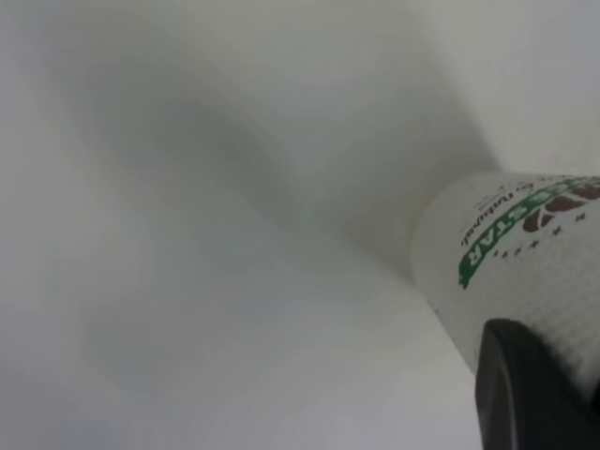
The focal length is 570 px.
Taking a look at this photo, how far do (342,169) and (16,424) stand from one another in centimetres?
17.0

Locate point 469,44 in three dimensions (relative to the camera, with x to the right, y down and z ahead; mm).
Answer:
(68, -78, 241)

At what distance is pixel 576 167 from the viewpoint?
256 millimetres

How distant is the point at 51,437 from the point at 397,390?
14.8cm

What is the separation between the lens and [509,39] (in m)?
0.242

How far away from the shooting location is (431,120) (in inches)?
9.57

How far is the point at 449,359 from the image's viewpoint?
26.2 centimetres

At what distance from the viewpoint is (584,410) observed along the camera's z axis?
0.298 ft

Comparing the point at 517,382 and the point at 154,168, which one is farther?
the point at 154,168

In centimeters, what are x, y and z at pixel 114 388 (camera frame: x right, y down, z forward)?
(-7.9, 6.5, 24.0)

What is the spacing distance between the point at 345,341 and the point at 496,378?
138mm

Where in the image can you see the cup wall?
(525, 272)

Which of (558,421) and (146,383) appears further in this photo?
(146,383)

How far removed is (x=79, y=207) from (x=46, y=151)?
0.080 feet

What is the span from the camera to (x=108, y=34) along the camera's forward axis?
22.0 cm

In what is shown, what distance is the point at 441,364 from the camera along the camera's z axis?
0.262 meters

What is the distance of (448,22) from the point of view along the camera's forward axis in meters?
0.238

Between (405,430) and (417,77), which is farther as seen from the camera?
(405,430)
